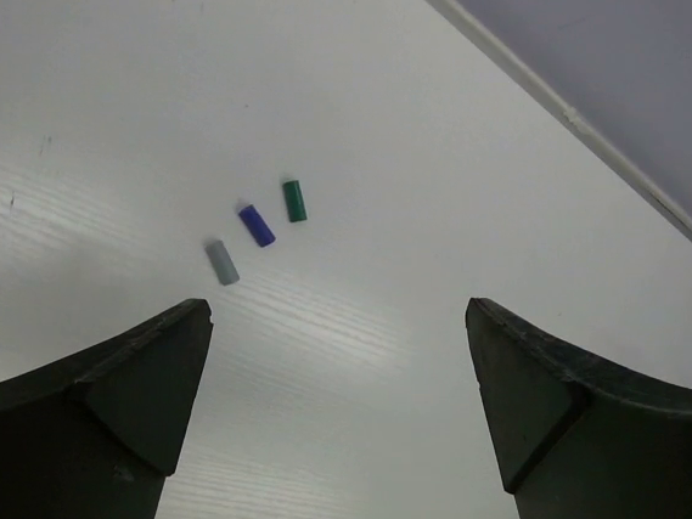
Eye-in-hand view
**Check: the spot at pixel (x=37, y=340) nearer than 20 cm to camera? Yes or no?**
no

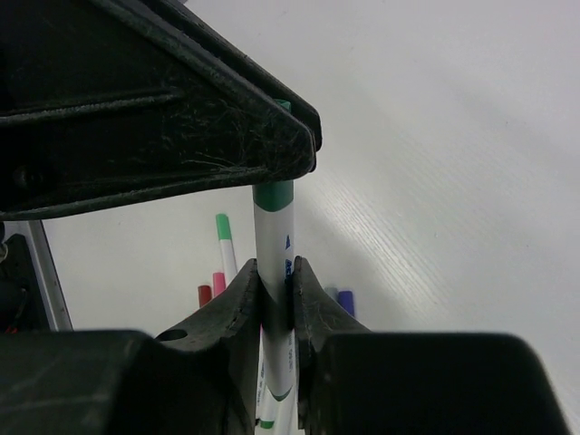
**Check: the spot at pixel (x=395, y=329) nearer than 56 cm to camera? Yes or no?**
yes

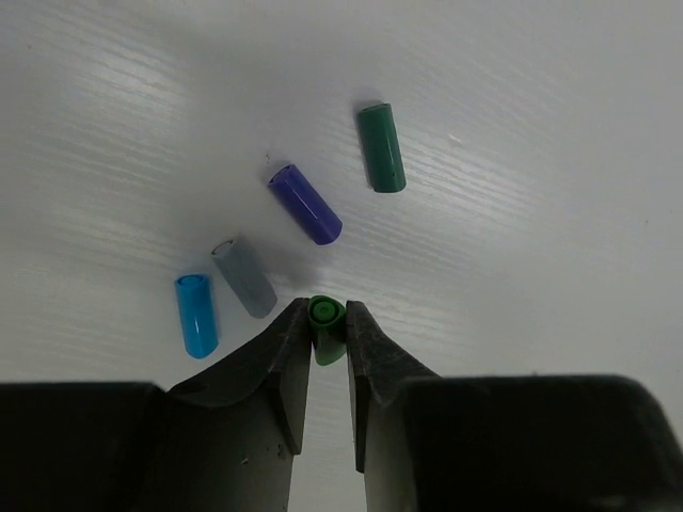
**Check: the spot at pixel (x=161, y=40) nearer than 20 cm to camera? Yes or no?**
yes

